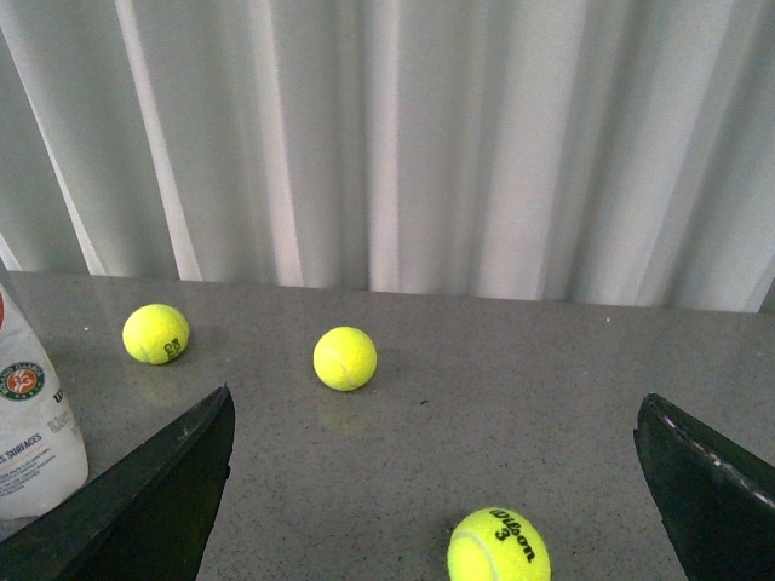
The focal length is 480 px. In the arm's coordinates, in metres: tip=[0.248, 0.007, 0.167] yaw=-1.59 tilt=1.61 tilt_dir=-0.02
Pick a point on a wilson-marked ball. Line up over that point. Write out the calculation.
Wilson-marked ball: at (497, 548)
Going straight down, the gripper lands: below the image
Error right in the image ≈ 0.055 m
Error up in the image ≈ 0.115 m
Image right, in the arm's axes = (cos(yaw), sin(yaw)) = (cos(-1.59), sin(-1.59)) = (-0.019, -1.000)
Image up, in the arm's axes = (-sin(yaw), cos(yaw)) = (1.000, -0.019)
Move = error right · image right + error up · image up = 0.055 · (-0.019, -1.000) + 0.115 · (1.000, -0.019) = (0.114, -0.057) m
Target = tip + move = (0.248, 0.007) + (0.114, -0.057) = (0.362, -0.050) m
Distance to move = √(0.114² + (-0.057)²) = 0.127 m
Lined up before the move (within 0.02 m)? 0.127 ≥ 0.02, so no
